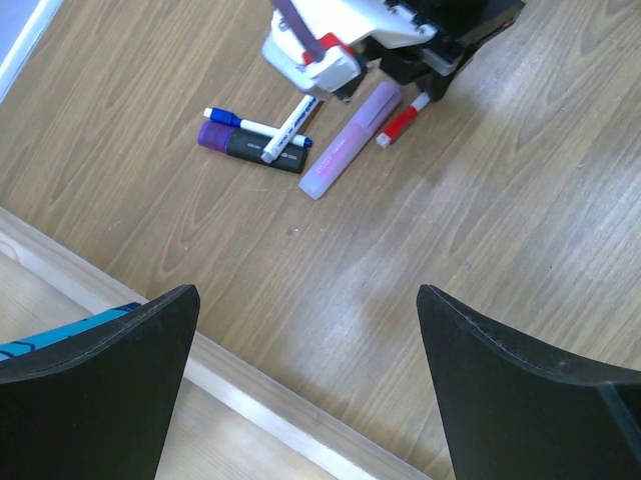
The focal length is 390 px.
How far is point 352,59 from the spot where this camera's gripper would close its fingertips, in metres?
0.108

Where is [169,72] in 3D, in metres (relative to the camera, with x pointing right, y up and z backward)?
(-0.161, 0.181, -0.408)

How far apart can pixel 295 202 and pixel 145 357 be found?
10.31 inches

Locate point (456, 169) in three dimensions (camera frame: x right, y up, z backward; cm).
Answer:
(11.1, 6.3, -32.5)

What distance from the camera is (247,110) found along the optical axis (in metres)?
0.380

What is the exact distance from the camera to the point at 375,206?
33.9 cm

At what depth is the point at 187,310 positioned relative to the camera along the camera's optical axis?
0.140 meters

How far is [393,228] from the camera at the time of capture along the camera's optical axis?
0.334 m

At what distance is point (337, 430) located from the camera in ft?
1.018

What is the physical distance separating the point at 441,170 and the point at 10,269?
0.467 meters

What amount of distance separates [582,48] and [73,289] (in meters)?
0.474

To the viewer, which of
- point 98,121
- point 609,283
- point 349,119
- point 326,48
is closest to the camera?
point 326,48

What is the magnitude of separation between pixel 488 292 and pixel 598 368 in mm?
252

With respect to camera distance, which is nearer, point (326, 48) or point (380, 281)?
point (326, 48)

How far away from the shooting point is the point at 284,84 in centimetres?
37.2

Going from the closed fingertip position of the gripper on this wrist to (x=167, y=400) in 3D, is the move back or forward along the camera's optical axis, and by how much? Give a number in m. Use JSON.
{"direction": "back", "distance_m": 0.027}

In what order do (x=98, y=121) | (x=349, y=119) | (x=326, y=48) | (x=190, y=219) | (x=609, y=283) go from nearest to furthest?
(x=326, y=48), (x=609, y=283), (x=349, y=119), (x=190, y=219), (x=98, y=121)

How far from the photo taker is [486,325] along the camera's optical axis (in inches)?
3.97

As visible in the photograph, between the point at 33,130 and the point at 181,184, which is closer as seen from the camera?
the point at 181,184

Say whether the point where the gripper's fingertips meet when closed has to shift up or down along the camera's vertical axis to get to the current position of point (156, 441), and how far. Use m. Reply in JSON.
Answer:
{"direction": "down", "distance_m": 0.039}

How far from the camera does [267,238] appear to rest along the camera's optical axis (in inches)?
14.24

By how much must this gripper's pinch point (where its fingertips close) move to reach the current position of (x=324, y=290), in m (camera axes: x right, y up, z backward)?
(0.007, -0.021, -0.195)

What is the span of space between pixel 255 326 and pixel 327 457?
12.8 cm

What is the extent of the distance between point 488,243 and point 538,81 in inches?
5.46

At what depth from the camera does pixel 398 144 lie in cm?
33.9

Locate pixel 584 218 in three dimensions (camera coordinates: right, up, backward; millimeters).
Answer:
(200, 20, -298)
